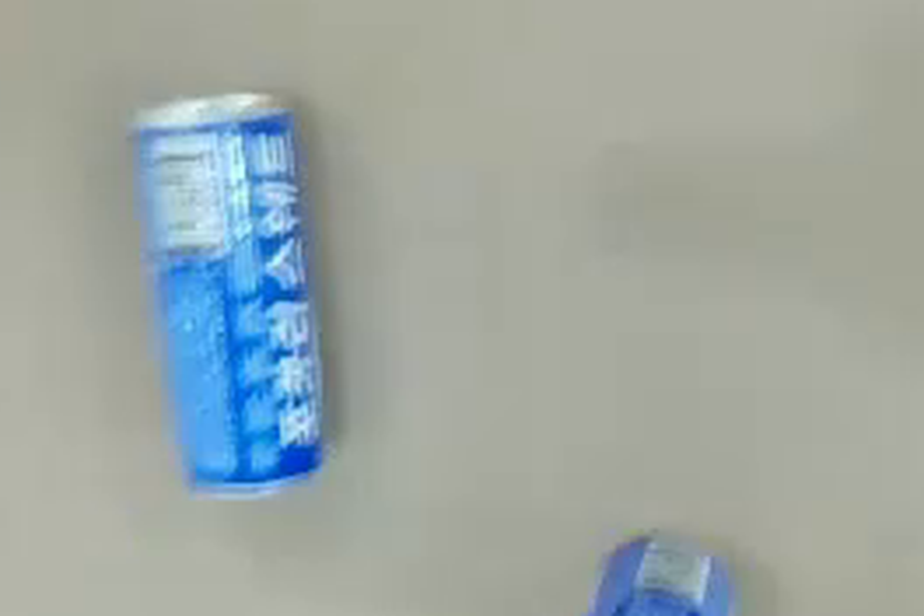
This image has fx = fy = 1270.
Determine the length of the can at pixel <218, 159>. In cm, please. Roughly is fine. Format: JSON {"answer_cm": 14}
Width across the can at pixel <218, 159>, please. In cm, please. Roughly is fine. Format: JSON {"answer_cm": 5}
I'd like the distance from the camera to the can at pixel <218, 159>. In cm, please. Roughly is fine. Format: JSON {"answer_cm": 41}
